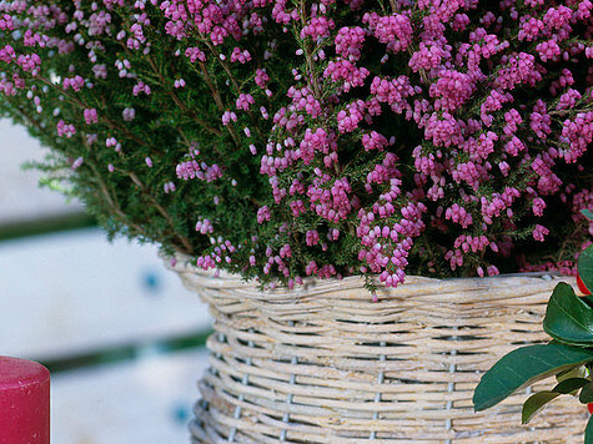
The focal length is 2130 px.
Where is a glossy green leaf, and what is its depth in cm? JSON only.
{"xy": [523, 371], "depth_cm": 77.0}
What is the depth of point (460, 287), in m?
0.867
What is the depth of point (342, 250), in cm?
86.1
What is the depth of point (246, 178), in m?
0.893
